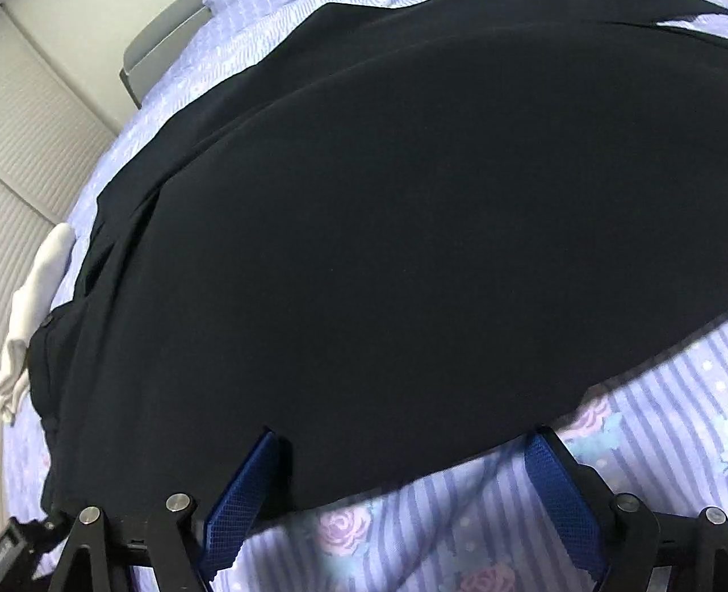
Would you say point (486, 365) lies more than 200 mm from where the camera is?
No
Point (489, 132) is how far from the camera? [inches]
The depth is 4.9 in.
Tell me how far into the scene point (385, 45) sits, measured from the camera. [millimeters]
I'd estimate 217 mm.
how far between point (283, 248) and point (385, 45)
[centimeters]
approx 19.4 cm
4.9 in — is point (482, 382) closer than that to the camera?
Yes
